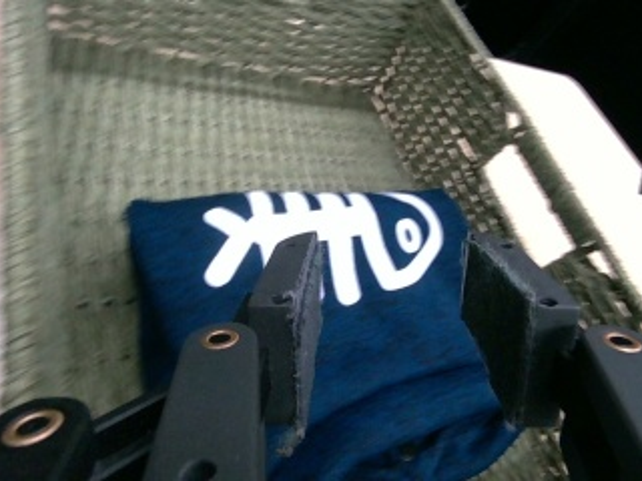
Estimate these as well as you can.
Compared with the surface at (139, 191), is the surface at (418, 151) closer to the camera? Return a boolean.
False
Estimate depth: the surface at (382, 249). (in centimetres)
The distance from the camera to the surface at (382, 249) comes out to 23.9 cm.
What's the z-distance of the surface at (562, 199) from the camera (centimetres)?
The camera is separated from the surface at (562, 199) by 24.0 cm.
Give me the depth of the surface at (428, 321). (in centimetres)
The photo places the surface at (428, 321) at a depth of 22.7 cm.
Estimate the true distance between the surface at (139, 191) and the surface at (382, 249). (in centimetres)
distance from the surface at (139, 191) to the surface at (382, 249) is roughly 14.5 cm
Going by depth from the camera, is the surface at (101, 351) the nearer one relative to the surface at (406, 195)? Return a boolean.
True
